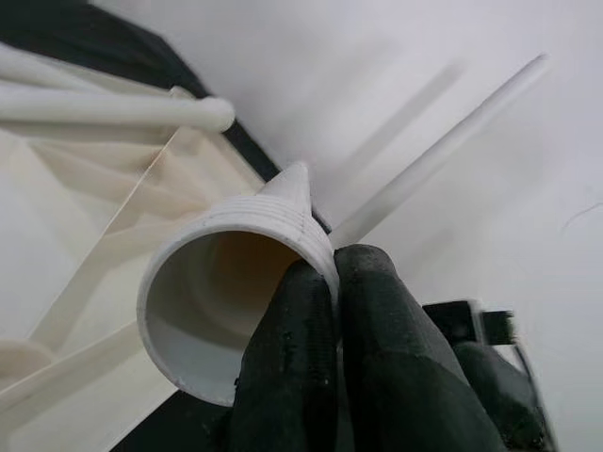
* **the spot at pixel 340,159 or the spot at pixel 89,153 farther away:** the spot at pixel 340,159
* **the spot at pixel 382,72 camera depth:** 69 cm
* **more remote of the spot at pixel 339,151 and the spot at pixel 7,152:** the spot at pixel 339,151
* **viewer distance to the spot at pixel 85,84:** 33 cm
* **depth to the spot at pixel 174,346:** 9 cm
* **distance between the spot at pixel 339,151 and the spot at pixel 85,84:** 49 cm
